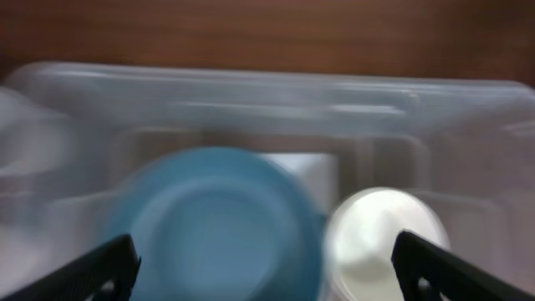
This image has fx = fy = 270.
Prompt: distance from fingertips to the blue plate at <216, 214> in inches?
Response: Distance from the claw tips to the blue plate at <216, 214> is estimated at 7.6 in.

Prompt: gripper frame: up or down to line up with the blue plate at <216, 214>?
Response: To aim directly at the blue plate at <216, 214>, the end effector must shift, in its own frame, down.

